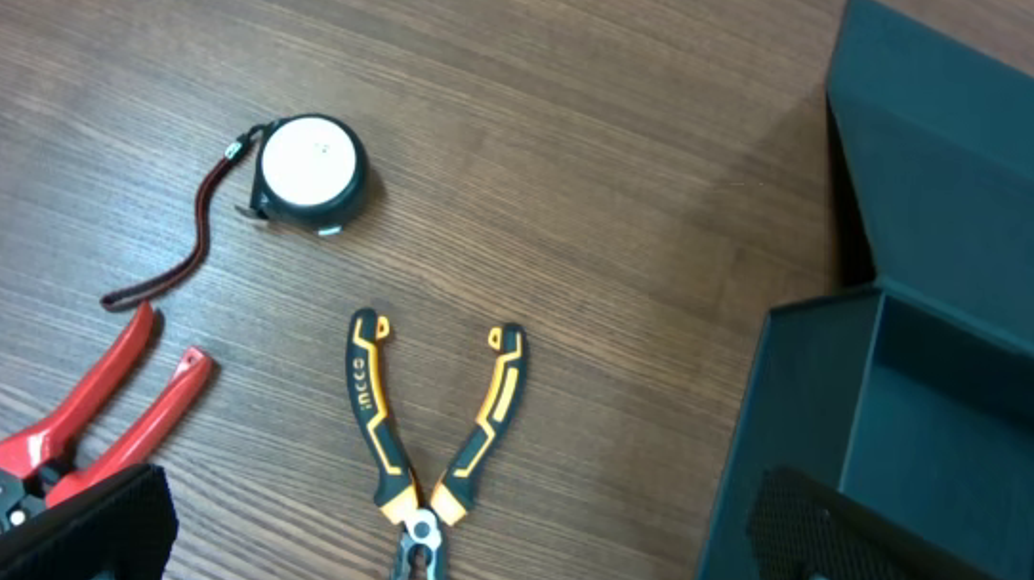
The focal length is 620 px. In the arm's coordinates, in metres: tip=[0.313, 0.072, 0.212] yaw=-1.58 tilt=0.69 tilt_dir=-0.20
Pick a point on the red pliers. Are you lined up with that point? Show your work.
Red pliers: at (31, 479)
Where the gripper would land if lowered straight down: (396, 437)
Error right in the picture ~ -0.162 m
Error up in the picture ~ -0.020 m
Picture right, in the arm's axes = (cos(yaw), sin(yaw)) = (cos(-1.58), sin(-1.58)) = (-0.009, -1.000)
Picture up, in the arm's axes = (-sin(yaw), cos(yaw)) = (1.000, -0.009)
Move = error right * picture right + error up * picture up = -0.162 * (-0.009, -1.000) + (-0.020) * (1.000, -0.009) = (-0.019, 0.162) m
New position = tip + move = (0.313, 0.072) + (-0.019, 0.162) = (0.294, 0.234) m
Distance to move = sqrt((-0.019)**2 + 0.162**2) = 0.163 m
Lined up (within 0.02 m)? 0.163 >= 0.02, so no
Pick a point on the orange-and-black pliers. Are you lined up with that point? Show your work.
Orange-and-black pliers: at (399, 498)
Where the gripper would land if lowered straight down: (396, 437)
Error right in the picture ~ 0.002 m
Error up in the picture ~ -0.028 m
Picture right, in the arm's axes = (cos(yaw), sin(yaw)) = (cos(-1.58), sin(-1.58)) = (-0.009, -1.000)
Picture up, in the arm's axes = (-sin(yaw), cos(yaw)) = (1.000, -0.009)
Move = error right * picture right + error up * picture up = 0.002 * (-0.009, -1.000) + (-0.028) * (1.000, -0.009) = (-0.028, -0.002) m
New position = tip + move = (0.313, 0.072) + (-0.028, -0.002) = (0.285, 0.070) m
Distance to move = sqrt((-0.028)**2 + (-0.002)**2) = 0.028 m
Lined up (within 0.02 m)? 0.028 >= 0.02, so no
